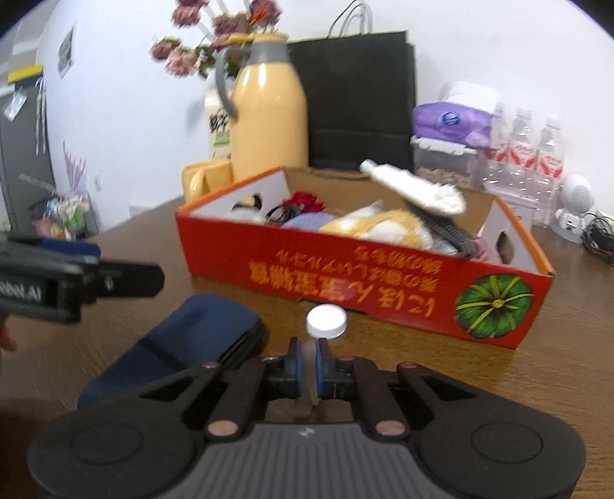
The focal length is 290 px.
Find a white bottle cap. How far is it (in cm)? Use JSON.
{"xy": [325, 321], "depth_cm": 21.1}
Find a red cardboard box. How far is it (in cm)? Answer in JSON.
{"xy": [383, 284], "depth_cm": 20.0}
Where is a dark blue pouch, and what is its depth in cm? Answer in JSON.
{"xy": [179, 346], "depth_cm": 16.6}
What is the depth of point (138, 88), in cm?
79.8
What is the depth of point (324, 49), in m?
0.420
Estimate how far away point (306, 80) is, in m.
0.470
